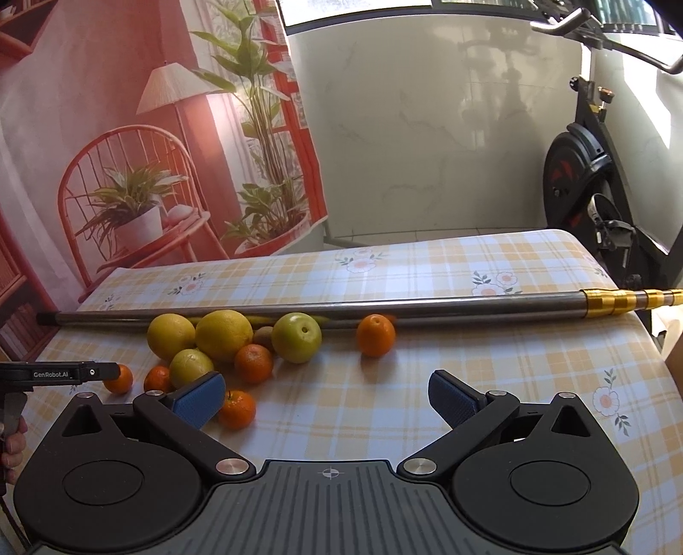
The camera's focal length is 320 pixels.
[INFO] the lone orange near x=376, y=335 width (real) (centimeters): 4
